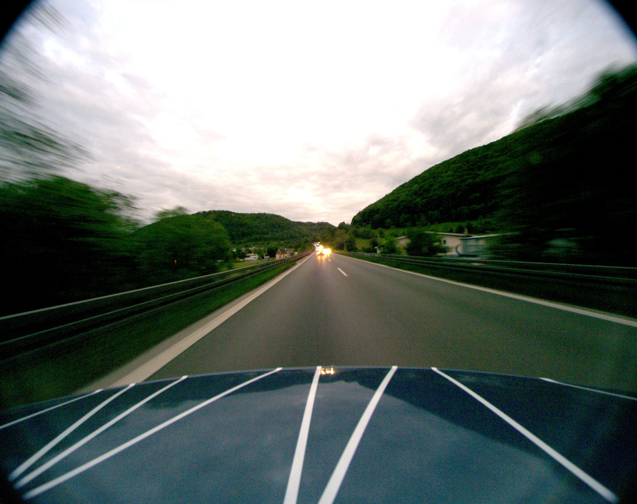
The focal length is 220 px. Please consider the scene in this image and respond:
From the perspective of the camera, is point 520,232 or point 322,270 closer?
point 520,232

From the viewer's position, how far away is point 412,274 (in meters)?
14.6

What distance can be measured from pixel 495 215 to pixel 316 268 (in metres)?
13.4

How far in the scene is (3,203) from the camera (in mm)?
8371

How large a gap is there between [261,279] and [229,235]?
13894 millimetres

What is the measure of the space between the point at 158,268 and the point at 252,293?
14819 mm

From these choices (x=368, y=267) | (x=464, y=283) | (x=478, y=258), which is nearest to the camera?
(x=464, y=283)

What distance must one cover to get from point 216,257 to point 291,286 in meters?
12.3

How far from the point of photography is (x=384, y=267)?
2001cm

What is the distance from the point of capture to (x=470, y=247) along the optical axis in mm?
38687

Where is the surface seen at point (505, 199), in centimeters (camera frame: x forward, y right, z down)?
(1352, 1123, -331)

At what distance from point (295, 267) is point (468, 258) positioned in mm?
25120

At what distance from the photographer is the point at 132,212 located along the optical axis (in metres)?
19.7

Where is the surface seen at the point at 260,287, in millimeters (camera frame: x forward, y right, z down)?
(10845, -2883, 1615)

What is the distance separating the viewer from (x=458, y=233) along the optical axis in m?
65.1

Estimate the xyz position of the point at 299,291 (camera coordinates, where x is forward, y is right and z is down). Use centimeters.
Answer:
(943, -86, 156)

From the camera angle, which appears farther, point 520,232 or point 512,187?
point 512,187

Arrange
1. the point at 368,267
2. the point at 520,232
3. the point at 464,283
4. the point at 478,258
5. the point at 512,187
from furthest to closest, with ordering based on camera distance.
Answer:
the point at 478,258 > the point at 368,267 > the point at 512,187 > the point at 520,232 > the point at 464,283

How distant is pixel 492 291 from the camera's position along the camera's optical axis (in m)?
8.09

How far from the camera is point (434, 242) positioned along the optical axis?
2113 centimetres

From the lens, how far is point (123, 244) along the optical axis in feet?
37.8

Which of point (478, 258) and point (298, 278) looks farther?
point (478, 258)

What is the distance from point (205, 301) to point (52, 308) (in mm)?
17990
